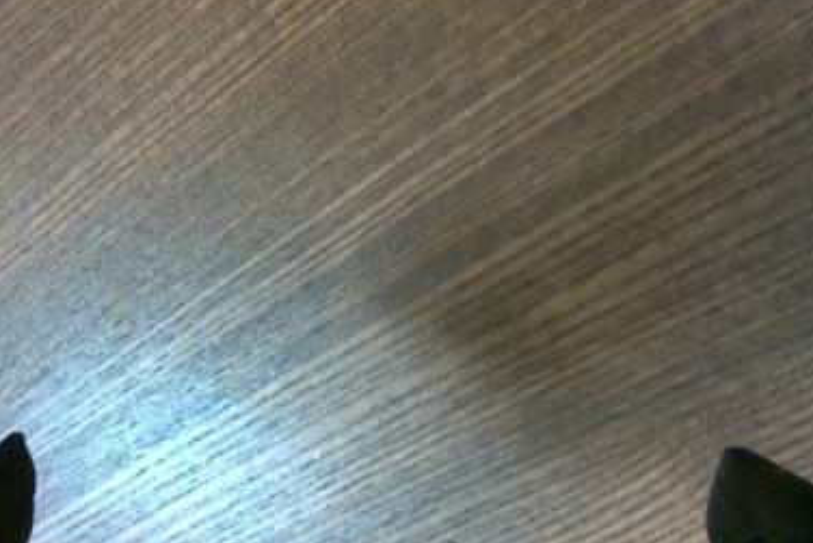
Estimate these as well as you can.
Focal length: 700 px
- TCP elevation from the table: 5.2 centimeters
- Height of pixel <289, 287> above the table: 0.0 centimeters
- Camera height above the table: 14.3 centimeters
